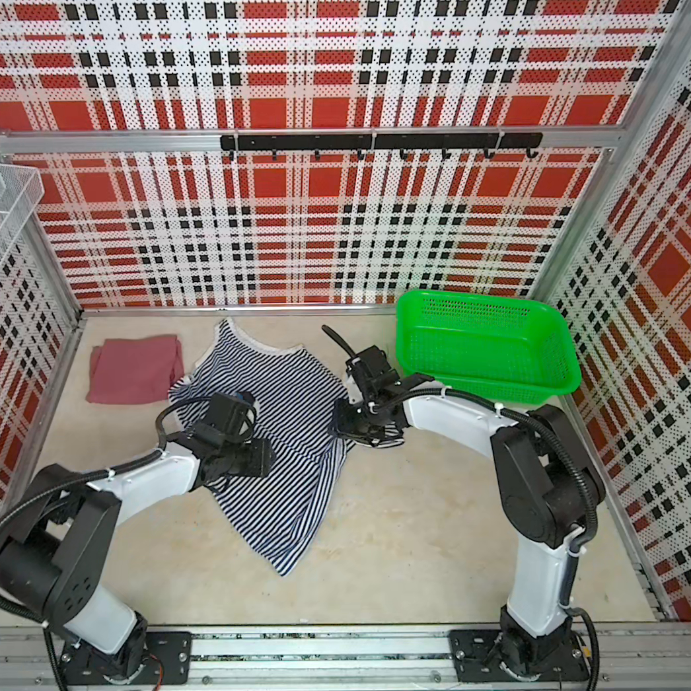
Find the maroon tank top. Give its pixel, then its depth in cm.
(150, 368), 109.1 cm
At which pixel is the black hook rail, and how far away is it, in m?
(489, 142), 0.907 m
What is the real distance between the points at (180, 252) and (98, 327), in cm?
28.5
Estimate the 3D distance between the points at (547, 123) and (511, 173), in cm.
10.8
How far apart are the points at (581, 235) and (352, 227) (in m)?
0.497
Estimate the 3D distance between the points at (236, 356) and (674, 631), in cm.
93.6
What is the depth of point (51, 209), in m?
1.045
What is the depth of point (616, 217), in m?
0.968
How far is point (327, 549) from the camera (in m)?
0.859
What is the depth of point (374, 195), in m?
1.042
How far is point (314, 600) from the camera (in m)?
0.810
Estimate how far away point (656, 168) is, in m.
0.864
